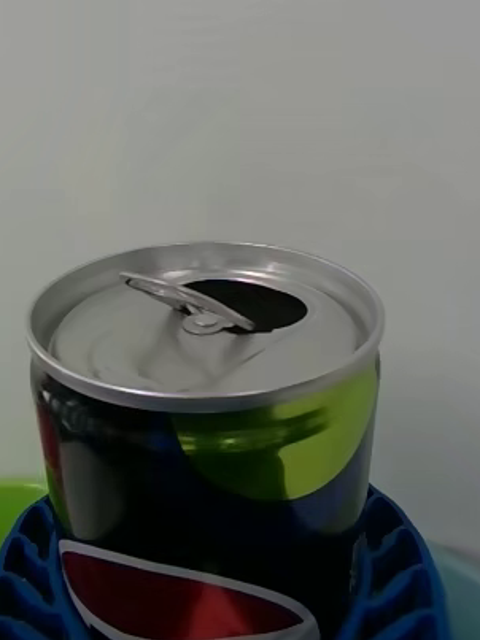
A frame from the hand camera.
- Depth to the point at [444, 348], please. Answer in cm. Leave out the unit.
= 18.8
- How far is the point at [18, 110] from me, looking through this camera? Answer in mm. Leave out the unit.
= 202
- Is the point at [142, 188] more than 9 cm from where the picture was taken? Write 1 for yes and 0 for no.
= 1
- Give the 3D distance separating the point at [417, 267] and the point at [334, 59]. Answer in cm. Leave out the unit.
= 6.1
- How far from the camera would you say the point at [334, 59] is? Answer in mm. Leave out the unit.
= 158
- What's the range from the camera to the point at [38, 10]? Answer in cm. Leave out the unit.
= 18.1
